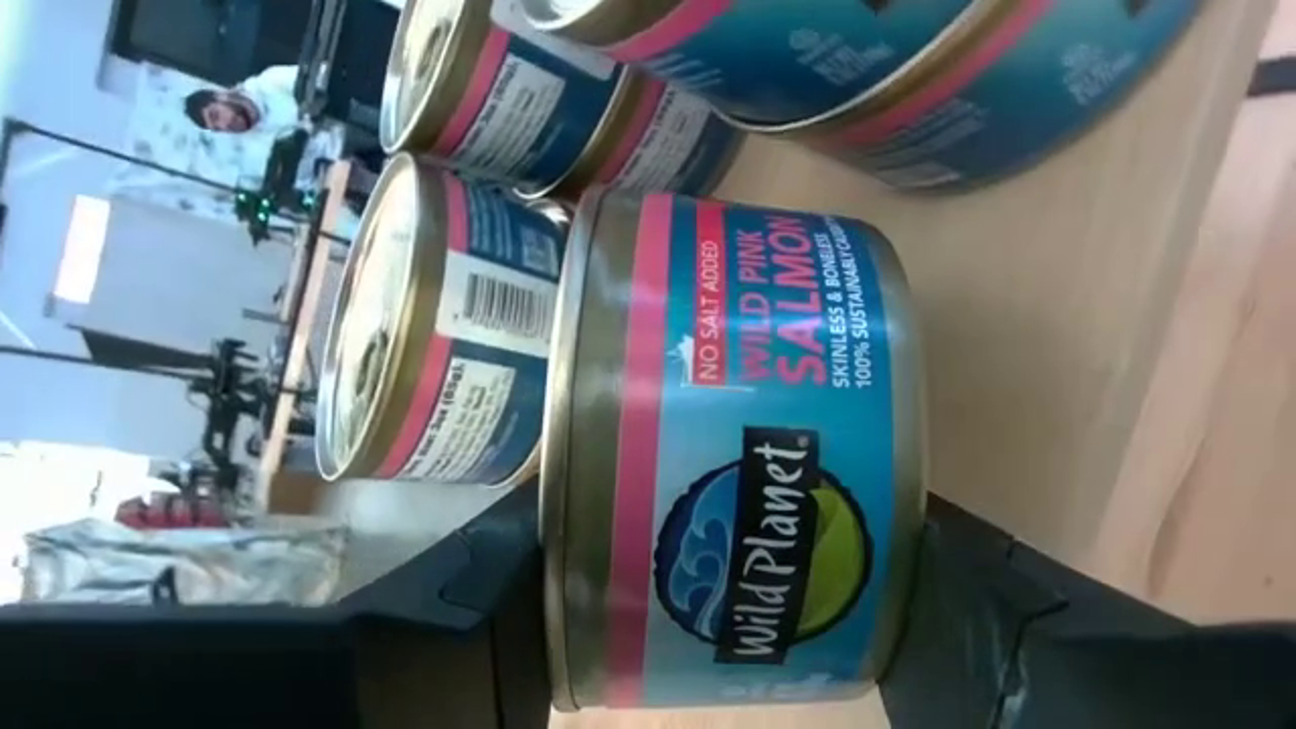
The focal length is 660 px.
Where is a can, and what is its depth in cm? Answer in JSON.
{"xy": [732, 495], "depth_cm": 7.2}
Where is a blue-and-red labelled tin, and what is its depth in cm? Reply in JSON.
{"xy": [497, 98], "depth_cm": 15.4}
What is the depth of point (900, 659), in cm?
8.0
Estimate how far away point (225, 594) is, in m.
3.486
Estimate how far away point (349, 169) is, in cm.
251.5
